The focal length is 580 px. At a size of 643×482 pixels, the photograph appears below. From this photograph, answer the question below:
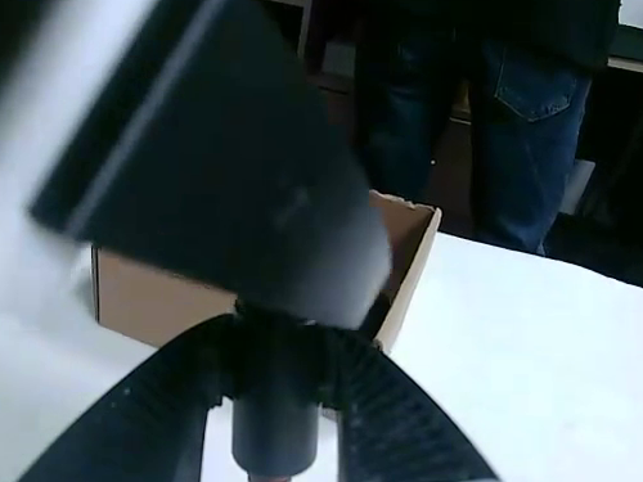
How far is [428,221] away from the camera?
1.253 feet

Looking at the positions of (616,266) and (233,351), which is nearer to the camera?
(233,351)

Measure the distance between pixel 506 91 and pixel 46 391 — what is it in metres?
0.745

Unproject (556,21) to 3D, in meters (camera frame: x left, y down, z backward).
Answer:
(-0.300, -0.281, -0.761)

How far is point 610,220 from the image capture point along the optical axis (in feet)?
5.985

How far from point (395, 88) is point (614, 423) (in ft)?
2.258

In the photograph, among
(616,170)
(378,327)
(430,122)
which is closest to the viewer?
(378,327)

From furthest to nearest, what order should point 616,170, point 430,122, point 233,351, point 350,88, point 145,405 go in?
point 616,170 > point 350,88 > point 430,122 > point 233,351 > point 145,405

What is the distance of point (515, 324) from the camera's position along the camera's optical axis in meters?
0.375

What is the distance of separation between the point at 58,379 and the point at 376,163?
77.9 cm

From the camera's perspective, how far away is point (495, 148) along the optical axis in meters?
0.899

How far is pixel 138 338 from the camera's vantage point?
11.84 inches

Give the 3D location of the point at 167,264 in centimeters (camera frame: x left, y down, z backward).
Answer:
(1.8, 0.3, -6.7)

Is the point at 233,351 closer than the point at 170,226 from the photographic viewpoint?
No

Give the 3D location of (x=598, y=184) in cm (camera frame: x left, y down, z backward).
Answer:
(-84.0, -17.1, -180.4)

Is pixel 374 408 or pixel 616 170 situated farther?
pixel 616 170

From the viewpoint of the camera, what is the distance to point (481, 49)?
2.701 ft

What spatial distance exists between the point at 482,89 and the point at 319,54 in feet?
1.506

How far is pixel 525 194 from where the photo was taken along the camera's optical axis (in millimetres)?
921

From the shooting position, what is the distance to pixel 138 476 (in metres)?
0.084

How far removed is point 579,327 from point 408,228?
128 millimetres

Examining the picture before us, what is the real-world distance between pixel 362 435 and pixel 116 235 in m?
0.054

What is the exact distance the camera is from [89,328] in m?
0.307
